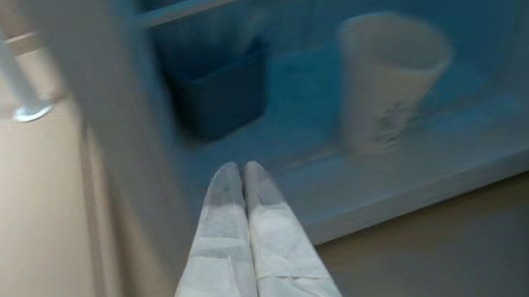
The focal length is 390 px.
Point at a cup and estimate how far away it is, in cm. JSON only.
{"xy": [387, 84], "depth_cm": 27.8}
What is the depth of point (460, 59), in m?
0.388
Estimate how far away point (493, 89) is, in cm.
36.3
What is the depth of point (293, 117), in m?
0.401
